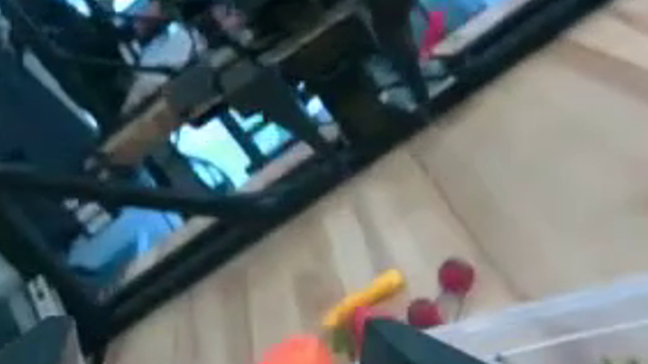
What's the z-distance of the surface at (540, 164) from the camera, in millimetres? roughly 577 mm
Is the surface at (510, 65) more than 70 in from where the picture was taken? no
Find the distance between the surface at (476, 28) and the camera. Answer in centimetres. roughly 83.0 cm
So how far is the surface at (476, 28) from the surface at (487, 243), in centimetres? roughly 36.1 cm
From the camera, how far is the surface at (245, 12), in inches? roughly 16.6 in
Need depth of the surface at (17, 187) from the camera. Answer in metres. roughly 0.716 m
